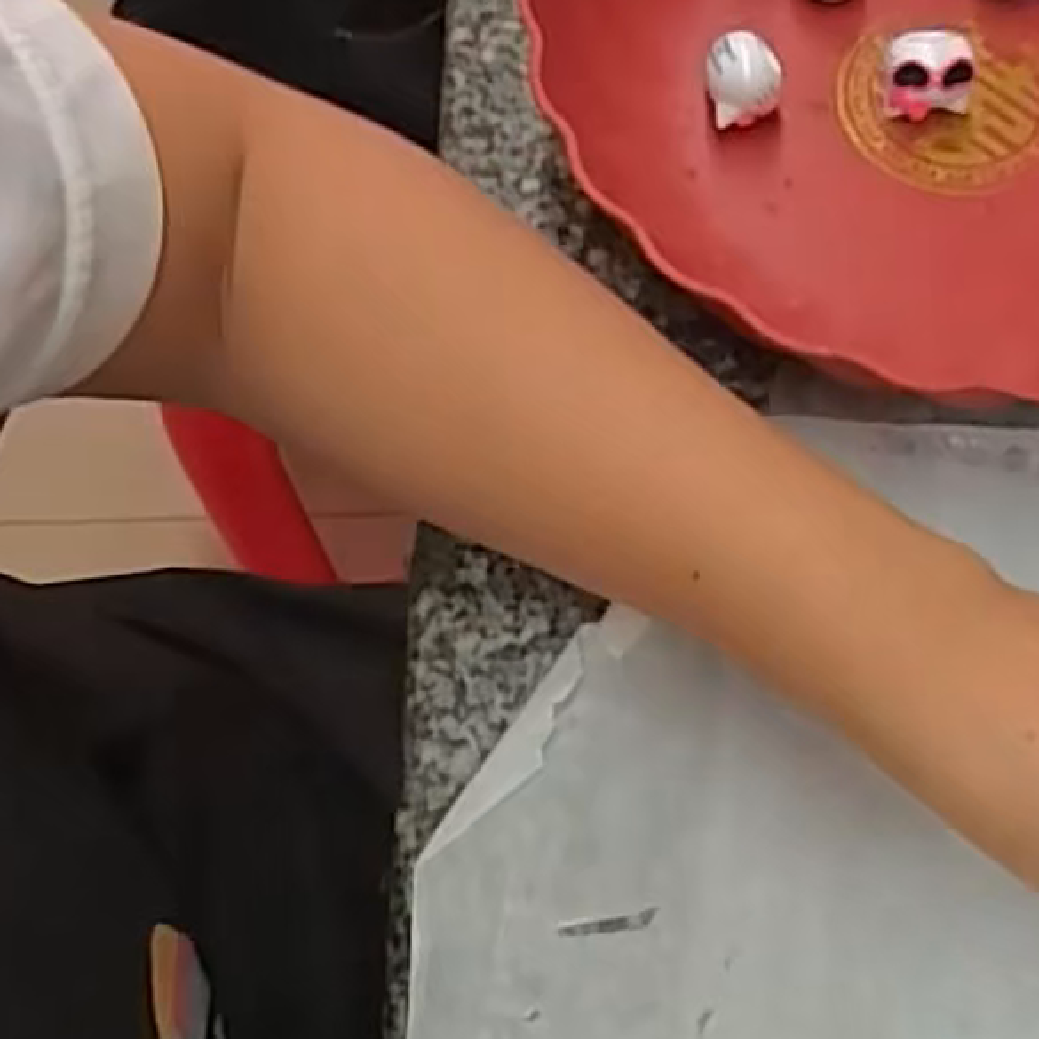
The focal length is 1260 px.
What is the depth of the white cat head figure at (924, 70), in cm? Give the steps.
Opposite edges: (883, 76), (976, 76)
True span ≈ 2.7 cm
Span in pixels = 976 - 883 = 93 px
Distance = focal length * true span / span in pixels = 1260 * 2.7 / 93 = 36.6 cm
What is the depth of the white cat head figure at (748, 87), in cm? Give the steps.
Opposite edges: (743, 30), (743, 130)
True span ≈ 2.9 cm
Span in pixels = 130 - 30 = 100 px
Distance = focal length * true span / span in pixels = 1260 * 2.9 / 100 = 36.5 cm
